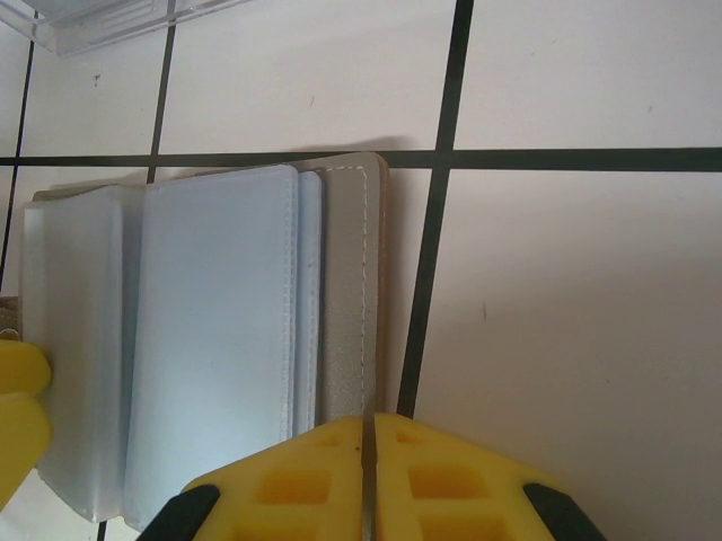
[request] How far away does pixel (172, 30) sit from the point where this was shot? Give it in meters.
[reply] 0.142 m
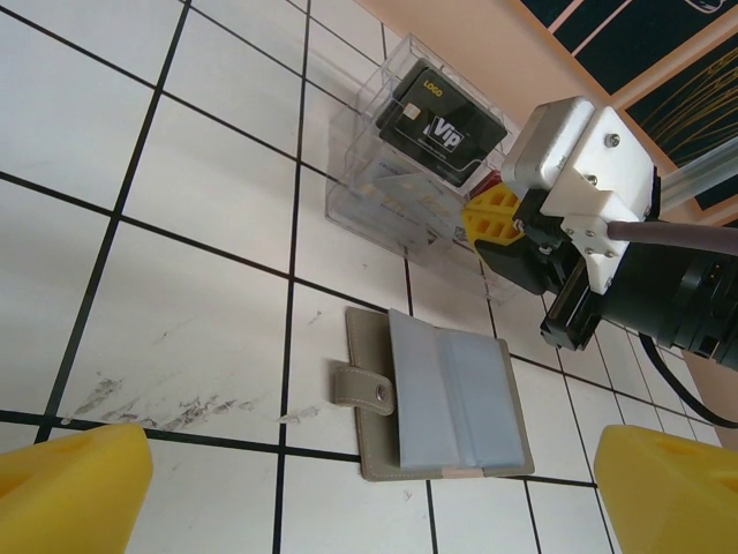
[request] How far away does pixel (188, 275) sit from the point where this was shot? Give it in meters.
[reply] 0.233 m
